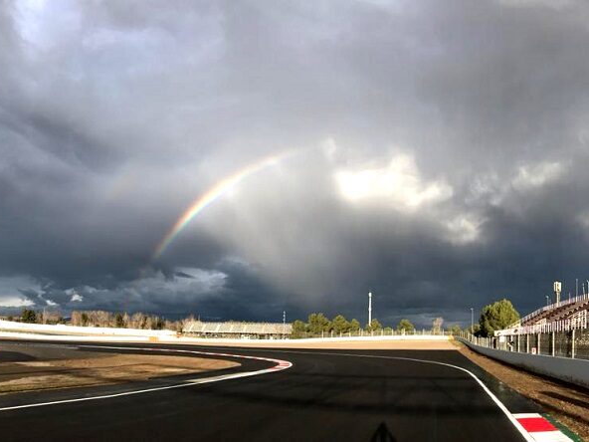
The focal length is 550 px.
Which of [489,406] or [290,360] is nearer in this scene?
[489,406]

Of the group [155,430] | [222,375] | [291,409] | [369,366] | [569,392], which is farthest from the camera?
[369,366]

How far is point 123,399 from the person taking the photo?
14981 millimetres

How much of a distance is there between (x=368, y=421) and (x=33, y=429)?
21.6 feet

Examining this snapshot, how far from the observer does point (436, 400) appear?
16.1 meters

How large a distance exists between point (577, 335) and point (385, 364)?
11.9 m

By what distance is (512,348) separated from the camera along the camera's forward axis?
38.8 m

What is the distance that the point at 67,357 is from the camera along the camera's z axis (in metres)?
38.8

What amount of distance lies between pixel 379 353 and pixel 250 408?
1666 inches

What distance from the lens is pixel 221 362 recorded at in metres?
36.5

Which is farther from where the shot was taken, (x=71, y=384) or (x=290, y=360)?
(x=290, y=360)

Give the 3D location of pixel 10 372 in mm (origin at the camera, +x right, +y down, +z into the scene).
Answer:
(-13181, 7050, 25668)

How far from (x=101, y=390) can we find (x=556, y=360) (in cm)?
1988

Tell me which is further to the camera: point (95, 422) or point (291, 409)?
point (291, 409)

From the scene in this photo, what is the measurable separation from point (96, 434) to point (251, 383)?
11.5 m

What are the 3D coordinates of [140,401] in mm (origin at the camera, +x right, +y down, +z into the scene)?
(-4053, 4768, 14544)

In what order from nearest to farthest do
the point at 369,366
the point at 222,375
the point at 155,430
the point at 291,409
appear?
the point at 155,430, the point at 291,409, the point at 222,375, the point at 369,366

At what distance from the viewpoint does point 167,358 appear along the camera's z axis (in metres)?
39.9

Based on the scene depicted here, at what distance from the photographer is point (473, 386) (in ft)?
68.1

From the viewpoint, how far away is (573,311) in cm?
6325

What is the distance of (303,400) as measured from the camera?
15.6 m

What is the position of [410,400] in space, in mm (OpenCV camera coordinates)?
(3380, 5240, 15972)

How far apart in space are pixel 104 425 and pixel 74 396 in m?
5.56
